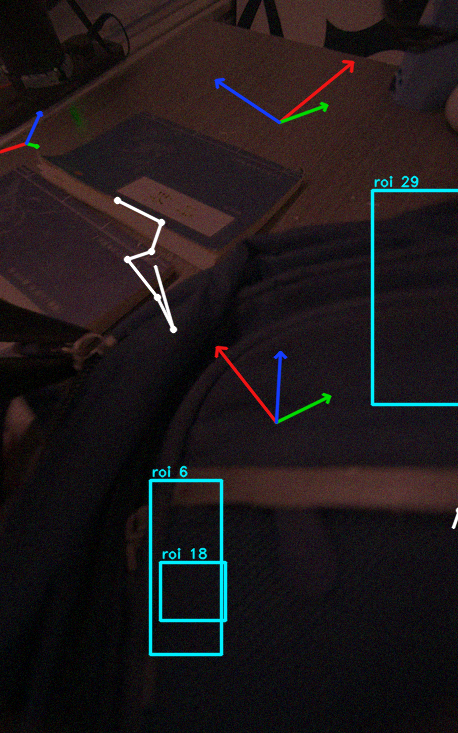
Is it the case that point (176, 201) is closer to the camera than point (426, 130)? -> yes
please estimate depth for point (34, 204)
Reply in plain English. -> The distance from the camera to point (34, 204) comes out to 8.7 in.
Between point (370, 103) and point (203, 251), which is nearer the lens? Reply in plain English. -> Between point (203, 251) and point (370, 103), the one closer to the camera is point (203, 251).
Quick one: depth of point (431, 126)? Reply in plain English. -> The camera is separated from point (431, 126) by 10.6 in.
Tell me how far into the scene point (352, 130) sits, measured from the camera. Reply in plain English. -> Seen from the camera, point (352, 130) lies at a depth of 10.6 in.
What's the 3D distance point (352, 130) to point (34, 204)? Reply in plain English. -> The segment joining point (352, 130) and point (34, 204) has a length of 11.9 in.
